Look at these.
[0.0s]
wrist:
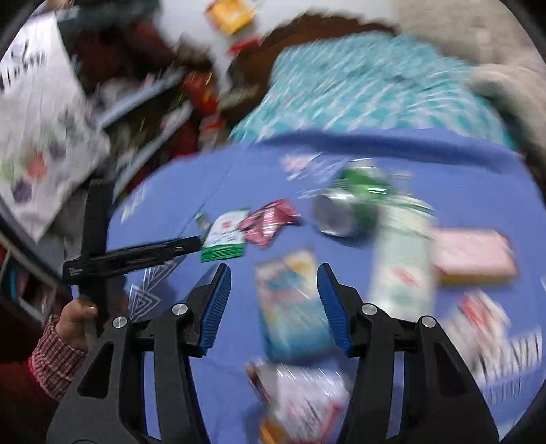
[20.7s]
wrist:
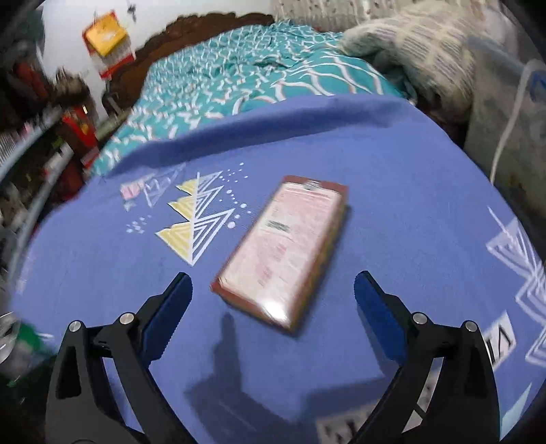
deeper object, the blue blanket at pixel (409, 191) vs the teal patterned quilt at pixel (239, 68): teal patterned quilt
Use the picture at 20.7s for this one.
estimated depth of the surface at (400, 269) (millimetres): 138
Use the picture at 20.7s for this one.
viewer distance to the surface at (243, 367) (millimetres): 118
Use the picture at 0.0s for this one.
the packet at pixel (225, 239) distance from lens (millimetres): 297
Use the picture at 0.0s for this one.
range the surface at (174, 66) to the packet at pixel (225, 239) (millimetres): 1947
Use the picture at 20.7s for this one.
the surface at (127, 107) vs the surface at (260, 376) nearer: surface at (260, 376)
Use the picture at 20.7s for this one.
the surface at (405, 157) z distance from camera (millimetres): 216
